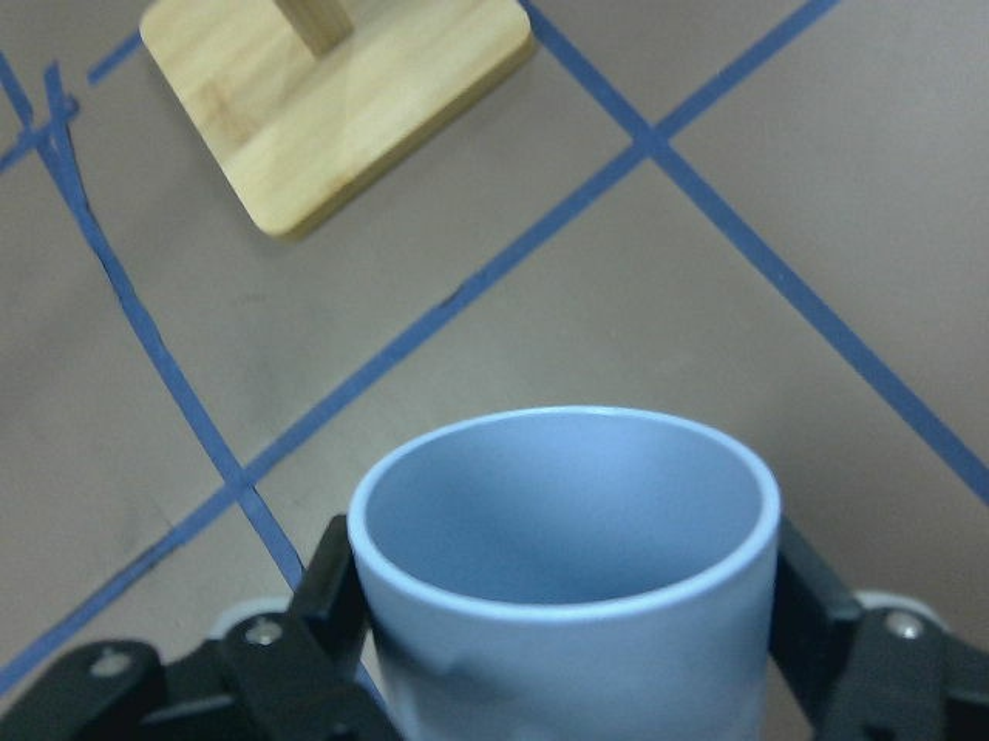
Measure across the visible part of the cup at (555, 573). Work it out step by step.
True size ≈ 6.8 cm
Edges: (359, 573), (773, 573)
Apparent size = 773 - 359 = 414 px
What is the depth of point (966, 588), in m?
0.254
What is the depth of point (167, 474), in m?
0.336
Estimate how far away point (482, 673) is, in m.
0.109
